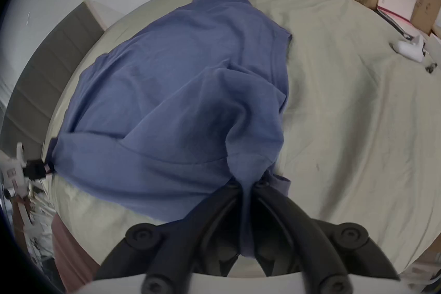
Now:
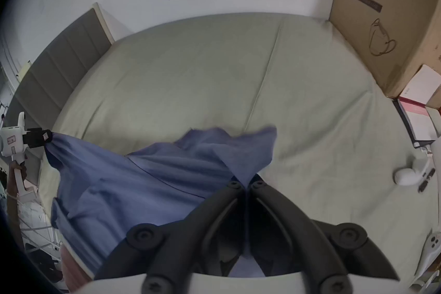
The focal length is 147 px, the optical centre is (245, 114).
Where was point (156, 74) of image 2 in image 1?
[152, 18]
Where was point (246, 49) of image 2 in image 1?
out of view
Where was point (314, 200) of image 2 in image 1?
[311, 43]
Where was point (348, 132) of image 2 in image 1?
[329, 12]
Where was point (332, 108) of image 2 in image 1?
[310, 2]
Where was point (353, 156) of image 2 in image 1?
[339, 23]
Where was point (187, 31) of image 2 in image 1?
out of view
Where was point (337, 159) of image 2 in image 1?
[324, 23]
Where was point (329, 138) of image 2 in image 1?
[311, 13]
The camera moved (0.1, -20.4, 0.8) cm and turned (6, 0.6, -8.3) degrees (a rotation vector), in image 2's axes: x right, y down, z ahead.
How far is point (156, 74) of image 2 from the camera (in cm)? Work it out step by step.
Same point in image 1: (152, 18)
Lens distortion: too large to triangulate
Depth by eye ≈ 38.1 cm
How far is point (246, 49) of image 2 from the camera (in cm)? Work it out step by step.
Same point in image 1: out of view, so can't triangulate
Depth by eye ≈ 41.9 cm
